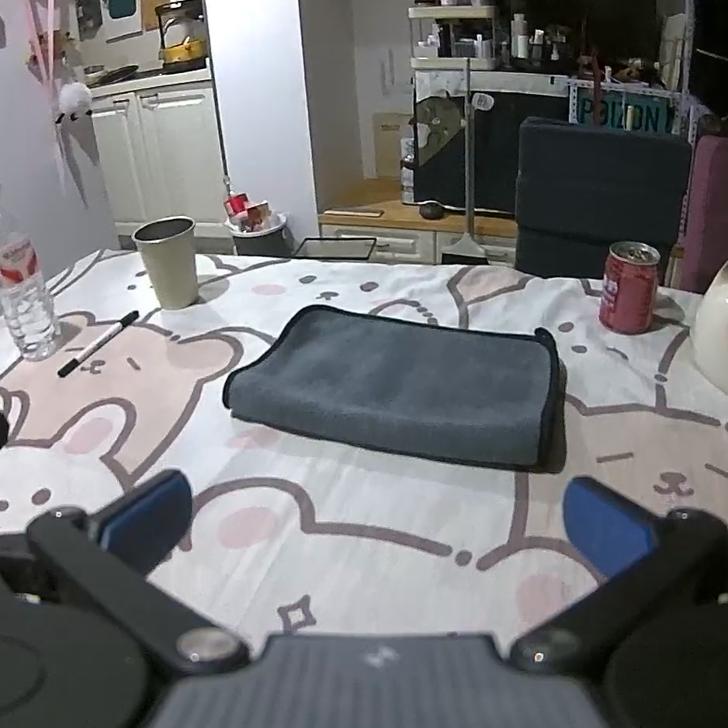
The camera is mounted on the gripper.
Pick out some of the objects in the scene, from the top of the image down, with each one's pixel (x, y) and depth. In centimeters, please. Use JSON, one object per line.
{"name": "dark gray chair", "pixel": [582, 190], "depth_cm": 118.1}
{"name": "trash bin", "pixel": [274, 241], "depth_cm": 232.3}
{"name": "beige cup", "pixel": [166, 248], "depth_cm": 66.9}
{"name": "red soda can", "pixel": [630, 280], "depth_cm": 58.1}
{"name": "gray folded towel", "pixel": [393, 385], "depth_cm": 54.6}

